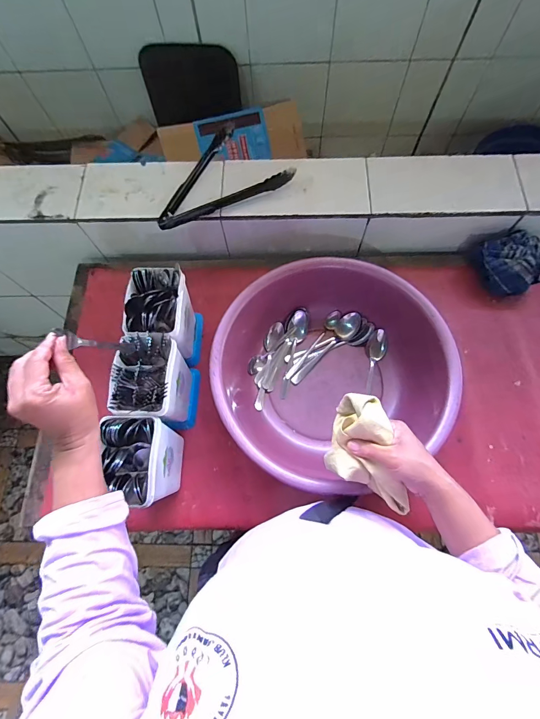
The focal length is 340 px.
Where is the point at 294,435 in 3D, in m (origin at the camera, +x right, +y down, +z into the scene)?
(0.045, 0.140, 0.625)

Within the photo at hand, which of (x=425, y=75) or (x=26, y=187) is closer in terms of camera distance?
(x=26, y=187)

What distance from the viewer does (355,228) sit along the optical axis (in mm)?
710

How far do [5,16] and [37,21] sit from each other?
107 mm

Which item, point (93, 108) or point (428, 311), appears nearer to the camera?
point (428, 311)

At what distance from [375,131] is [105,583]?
6.115 ft

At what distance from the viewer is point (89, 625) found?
11.83 inches

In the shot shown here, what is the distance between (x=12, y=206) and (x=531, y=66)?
1.829 m

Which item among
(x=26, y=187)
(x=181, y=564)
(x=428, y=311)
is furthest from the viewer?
(x=181, y=564)

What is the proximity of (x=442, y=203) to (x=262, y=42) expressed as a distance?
3.377 feet

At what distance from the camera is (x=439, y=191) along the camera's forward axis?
0.766 metres

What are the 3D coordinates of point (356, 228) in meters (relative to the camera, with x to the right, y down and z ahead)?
(0.182, -0.274, 0.711)

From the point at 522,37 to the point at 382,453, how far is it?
1695mm

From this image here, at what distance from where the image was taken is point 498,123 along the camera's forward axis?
4.840ft

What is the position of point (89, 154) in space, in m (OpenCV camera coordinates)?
(-0.769, -0.873, 1.448)

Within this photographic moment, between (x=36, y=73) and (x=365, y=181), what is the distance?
5.055 feet

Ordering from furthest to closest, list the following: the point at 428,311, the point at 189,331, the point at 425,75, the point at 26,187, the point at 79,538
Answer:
the point at 425,75
the point at 26,187
the point at 189,331
the point at 428,311
the point at 79,538

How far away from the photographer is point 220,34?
121.7 cm

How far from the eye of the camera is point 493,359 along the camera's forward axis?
0.680 m

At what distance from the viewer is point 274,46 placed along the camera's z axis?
1.254m

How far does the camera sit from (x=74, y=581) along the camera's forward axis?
30.7 centimetres

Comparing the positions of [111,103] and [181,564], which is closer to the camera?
[181,564]

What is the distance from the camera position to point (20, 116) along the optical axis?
150.3cm
